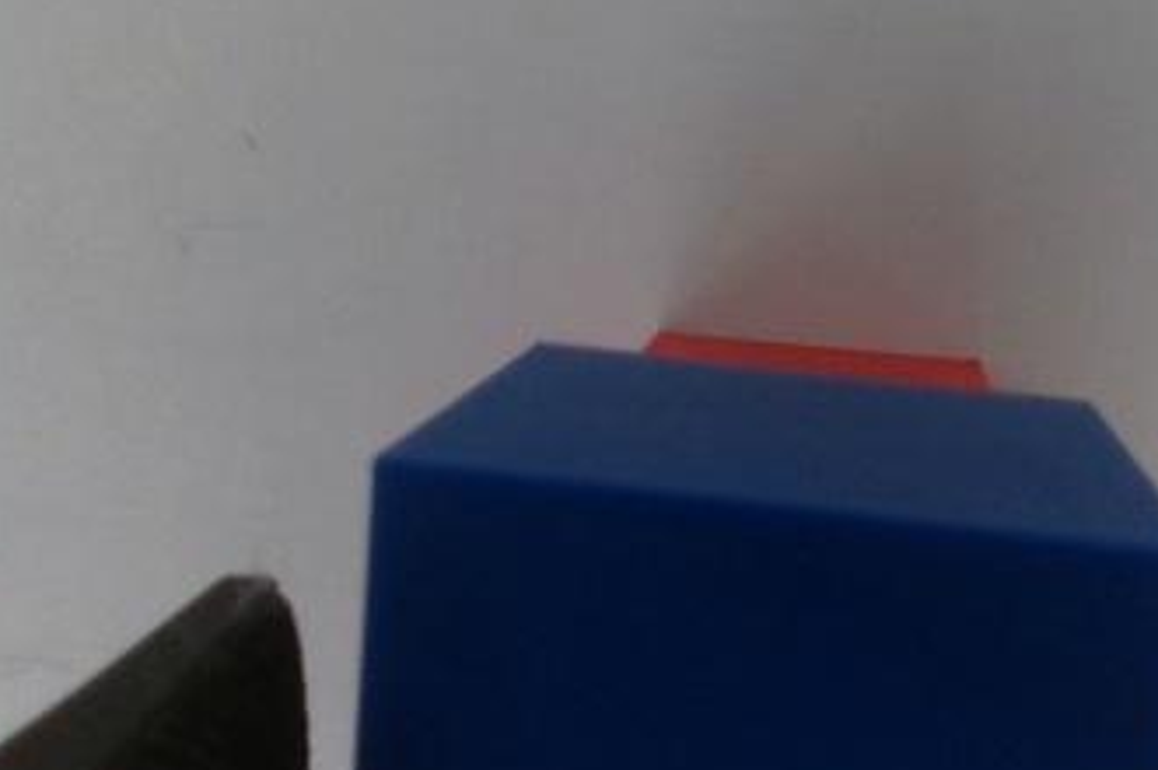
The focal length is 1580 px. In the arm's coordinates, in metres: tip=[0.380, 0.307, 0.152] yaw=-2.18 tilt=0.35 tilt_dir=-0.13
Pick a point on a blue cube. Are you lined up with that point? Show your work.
Blue cube: pixel (771, 645)
Where the gripper would land: (800, 625)
Error right in the picture ≈ -0.002 m
Error up in the picture ≈ -0.002 m
Picture right, in the arm's axes = (cos(yaw), sin(yaw)) = (cos(-2.18), sin(-2.18)) = (-0.572, -0.820)
Picture up, in the arm's axes = (-sin(yaw), cos(yaw)) = (0.820, -0.572)
Move = error right · picture right + error up · picture up = -0.002 · (-0.572, -0.820) + (-0.002) · (0.820, -0.572) = (0.000, 0.003) m
Target = tip + move = (0.380, 0.307) + (0.000, 0.003) = (0.380, 0.310) m
Distance to move = √(0.000² + 0.003²) = 0.003 m
Lined up (within 0.02 m)? 0.003 < 0.02, so yes
